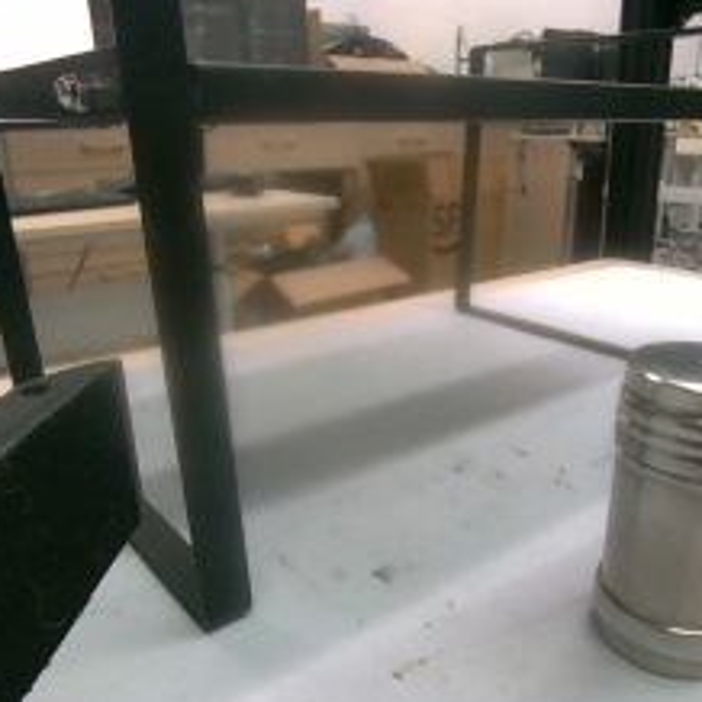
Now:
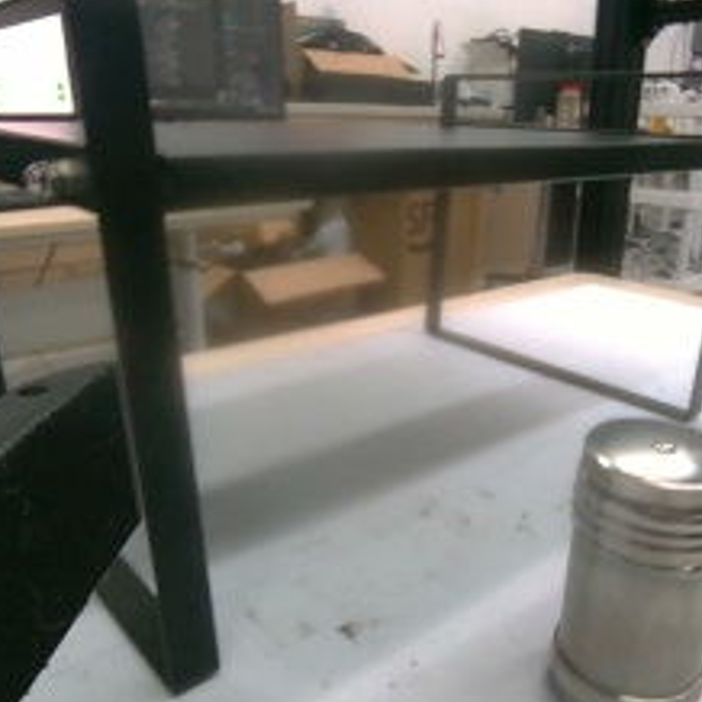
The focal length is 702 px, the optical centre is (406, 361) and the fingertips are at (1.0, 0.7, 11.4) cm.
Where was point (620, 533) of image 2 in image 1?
[667, 448]
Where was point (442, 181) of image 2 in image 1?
[473, 113]
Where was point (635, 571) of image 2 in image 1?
[684, 488]
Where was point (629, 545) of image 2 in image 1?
[676, 461]
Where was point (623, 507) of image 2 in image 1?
[669, 420]
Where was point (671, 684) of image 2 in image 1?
out of view
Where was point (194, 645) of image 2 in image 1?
[227, 584]
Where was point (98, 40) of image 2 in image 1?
out of view
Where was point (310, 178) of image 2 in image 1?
[340, 101]
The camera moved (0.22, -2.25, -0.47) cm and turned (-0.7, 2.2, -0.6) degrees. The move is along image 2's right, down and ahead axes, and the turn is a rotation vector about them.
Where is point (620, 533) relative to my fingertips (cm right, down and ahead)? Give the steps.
Same point in image 1: (667, 448)
Lens distortion: small
With the camera's turn undone = (667, 448) rotated by (0.7, -2.2, 0.6) degrees = (636, 441)
Shift in y = 441 - 533 = -92 px
Pixels from centre = 441 - 361 = 80 px
Depth = (focal length × move down - pixels from centre × move ahead) / shift = (702 × (-2.25) - 80 × (-0.47)) / (-92) = (-1579.5 - (-37.6)) / (-92) = -1541.9 / (-92) = 16.8 cm
Right of the camera = (x - centre x) × depth / focal length = (620 - 406) × 16.8 / 702 = 5.1 cm
Down from the camera = (y - centre y) × depth / focal length = (533 - 361) × 16.8 / 702 = 4.1 cm
From the fingertips = (right, down, depth) - fingertips = (5.1, 4.1, 16.8) - (1.0, 0.7, 11.4) = (4.1, 3.4, 5.4) cm
Between the fingers? no
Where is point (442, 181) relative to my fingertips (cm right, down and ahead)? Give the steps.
Same point in image 1: (473, 113)
Lens distortion: small
With the camera's turn undone = (473, 113) rotated by (0.7, -2.2, 0.6) degrees = (449, 105)
Shift in y = 105 - 181 = -76 px
Pixels from centre = 105 - 361 = -256 px
Depth = (focal length × move down - pixels from centre × move ahead) / shift = (702 × (-2.25) - (-256) × (-0.47)) / (-76) = (-1579.5 - 120.32) / (-76) = -1699.82 / (-76) = 22.4 cm
Right of the camera = (x - centre x) × depth / focal length = (442 - 406) × 22.4 / 702 = 1.1 cm
Down from the camera = (y - centre y) × depth / focal length = (181 - 361) × 22.4 / 702 = -5.7 cm
From the fingertips = (right, down, depth) - fingertips = (1.1, -5.7, 22.4) - (1.0, 0.7, 11.4) = (0.1, -6.4, 11.0) cm
Between the fingers? no
